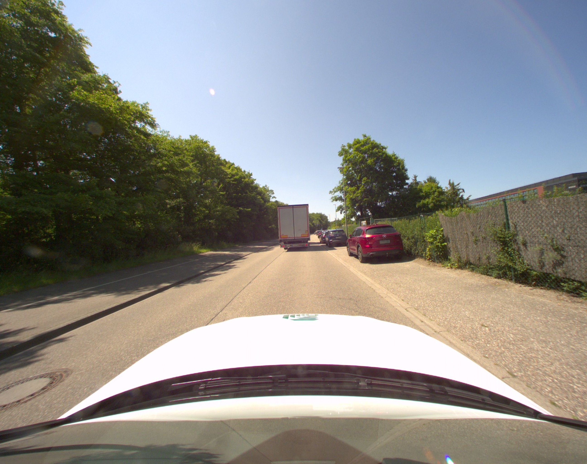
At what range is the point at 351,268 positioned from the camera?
8.78 m

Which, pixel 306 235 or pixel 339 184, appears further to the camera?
pixel 339 184

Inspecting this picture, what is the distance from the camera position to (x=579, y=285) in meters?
3.73

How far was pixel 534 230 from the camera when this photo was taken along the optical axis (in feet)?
14.0

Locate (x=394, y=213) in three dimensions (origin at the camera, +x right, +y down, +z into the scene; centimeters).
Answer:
(1386, -235, 3144)

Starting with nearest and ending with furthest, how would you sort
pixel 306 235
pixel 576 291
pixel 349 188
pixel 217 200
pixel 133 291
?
1. pixel 576 291
2. pixel 133 291
3. pixel 306 235
4. pixel 217 200
5. pixel 349 188

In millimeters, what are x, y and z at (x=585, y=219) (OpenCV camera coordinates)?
(4620, -177, 3522)

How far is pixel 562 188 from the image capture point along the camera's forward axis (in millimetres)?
4291

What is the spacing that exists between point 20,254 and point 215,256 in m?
9.25

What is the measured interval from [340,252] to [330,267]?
19.2 feet

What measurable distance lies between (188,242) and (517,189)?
78.2 ft

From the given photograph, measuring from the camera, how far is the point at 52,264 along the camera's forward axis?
1028 cm

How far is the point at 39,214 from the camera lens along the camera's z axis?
28.5ft

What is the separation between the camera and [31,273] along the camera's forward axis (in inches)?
383

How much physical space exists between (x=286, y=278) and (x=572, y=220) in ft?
20.9

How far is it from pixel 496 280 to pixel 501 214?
1516 mm

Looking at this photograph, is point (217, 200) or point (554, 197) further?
point (217, 200)

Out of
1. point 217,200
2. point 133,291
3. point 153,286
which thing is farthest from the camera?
point 217,200

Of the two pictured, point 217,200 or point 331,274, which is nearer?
point 331,274

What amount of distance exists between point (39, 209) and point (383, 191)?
102 ft

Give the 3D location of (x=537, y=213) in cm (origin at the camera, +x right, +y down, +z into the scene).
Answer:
(461, -33, 421)

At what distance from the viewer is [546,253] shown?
4.09 meters

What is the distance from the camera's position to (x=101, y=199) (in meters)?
9.73
